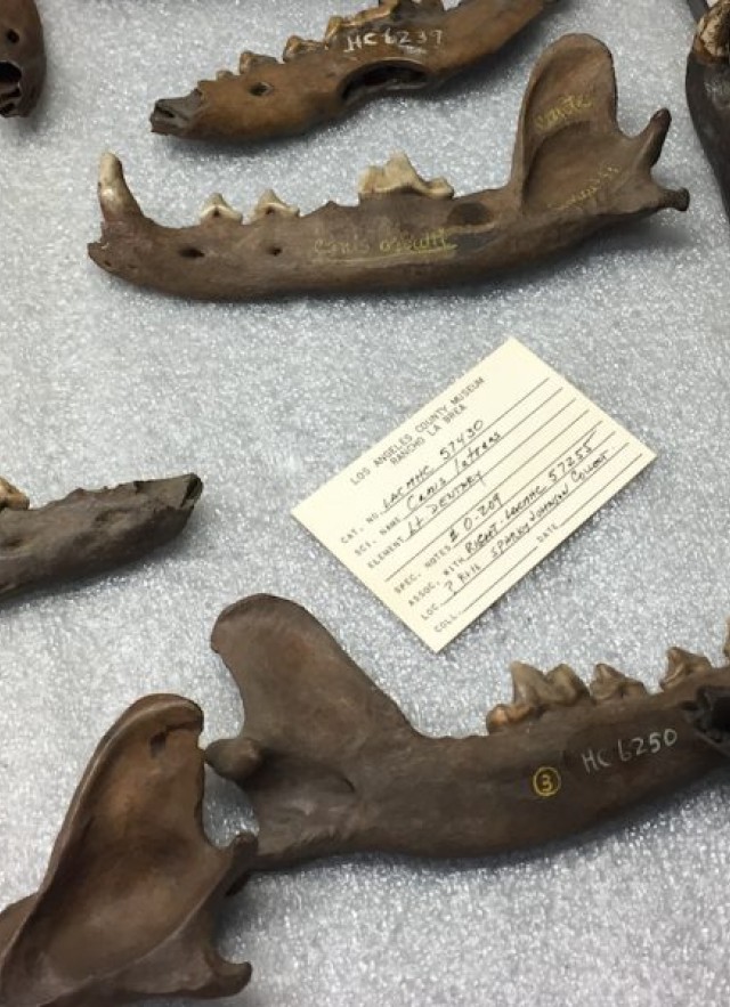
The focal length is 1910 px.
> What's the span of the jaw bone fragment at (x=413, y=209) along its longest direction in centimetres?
close to 15.2cm
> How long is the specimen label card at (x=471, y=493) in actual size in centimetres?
Looks like 7.5cm.
